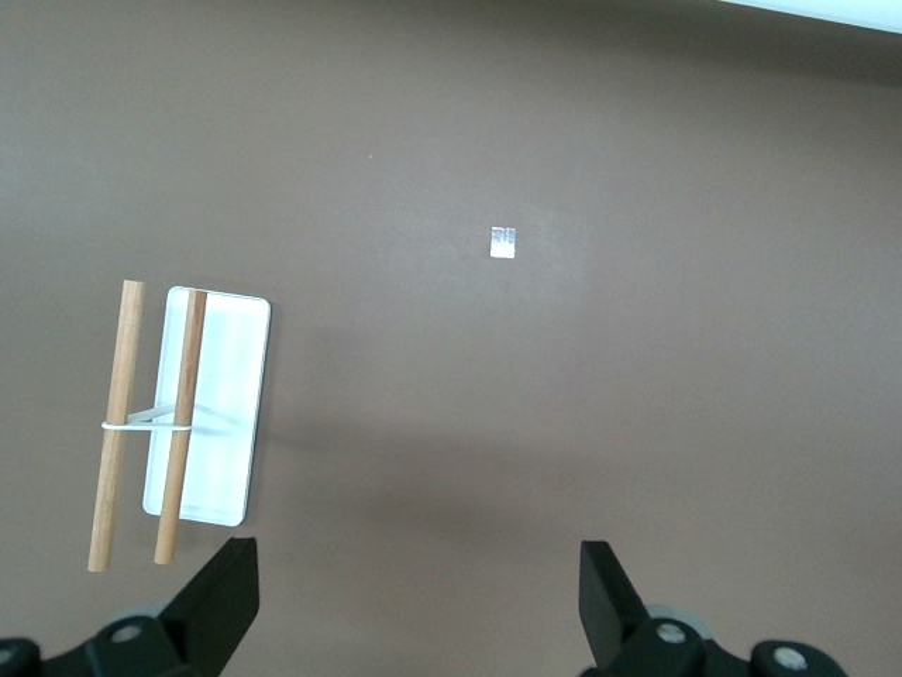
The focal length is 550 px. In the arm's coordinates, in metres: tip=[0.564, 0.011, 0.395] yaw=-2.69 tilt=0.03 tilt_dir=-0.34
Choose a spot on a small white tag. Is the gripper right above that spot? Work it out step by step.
Small white tag: at (502, 236)
Going straight down, the gripper lands at: (455, 379)
Gap right in the picture: about 0.051 m
Gap up in the picture: about 0.146 m
Picture right, in the arm's axes = (cos(yaw), sin(yaw)) = (cos(-2.69), sin(-2.69)) = (-0.900, -0.436)
Picture up, in the arm's axes = (-sin(yaw), cos(yaw)) = (0.436, -0.900)
Move = gap right * picture right + gap up * picture up = 0.051 * (-0.900, -0.436) + 0.146 * (0.436, -0.900) = (0.018, -0.154) m
Target = tip + move = (0.564, 0.011) + (0.018, -0.154) = (0.582, -0.143) m
Length of the move = sqrt(0.018^2 + (-0.154)^2) = 0.155 m
Lined up (within 0.02 m)? 0.155 >= 0.02, so no
